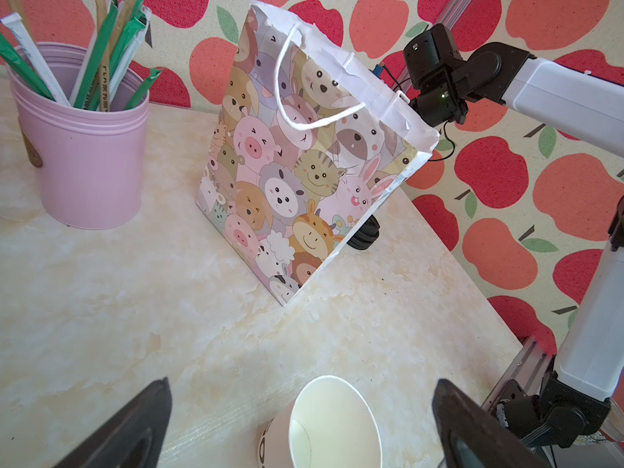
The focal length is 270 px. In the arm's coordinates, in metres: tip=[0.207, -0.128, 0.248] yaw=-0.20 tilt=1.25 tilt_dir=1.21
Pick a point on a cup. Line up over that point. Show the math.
Cup: pixel (318, 445)
Spot straight below the gripper: (188, 466)
Gap right in the picture: about 0.141 m
Gap up in the picture: about 0.021 m
Picture right, in the arm's axes = (cos(yaw), sin(yaw)) = (cos(-0.20), sin(-0.20)) = (0.980, -0.199)
Picture up, in the arm's axes = (-sin(yaw), cos(yaw)) = (0.199, 0.980)
Move = gap right * picture right + gap up * picture up = 0.141 * (0.980, -0.199) + 0.021 * (0.199, 0.980) = (0.142, -0.007) m
New position = tip + move = (0.207, -0.128) + (0.142, -0.007) = (0.349, -0.135) m
Distance to move = sqrt(0.142^2 + (-0.007)^2) = 0.142 m
Lined up before the move (within 0.02 m)? 0.142 >= 0.02, so no
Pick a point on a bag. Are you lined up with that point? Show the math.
Bag: pixel (321, 140)
Spot straight below the gripper: (188, 466)
Gap right in the picture: about 0.036 m
Gap up in the picture: about 0.223 m
Picture right, in the arm's axes = (cos(yaw), sin(yaw)) = (cos(-0.20), sin(-0.20)) = (0.980, -0.199)
Picture up, in the arm's axes = (-sin(yaw), cos(yaw)) = (0.199, 0.980)
Move = gap right * picture right + gap up * picture up = 0.036 * (0.980, -0.199) + 0.223 * (0.199, 0.980) = (0.080, 0.211) m
New position = tip + move = (0.207, -0.128) + (0.080, 0.211) = (0.287, 0.083) m
Distance to move = sqrt(0.080^2 + 0.211^2) = 0.226 m
Lined up (within 0.02 m)? 0.226 >= 0.02, so no
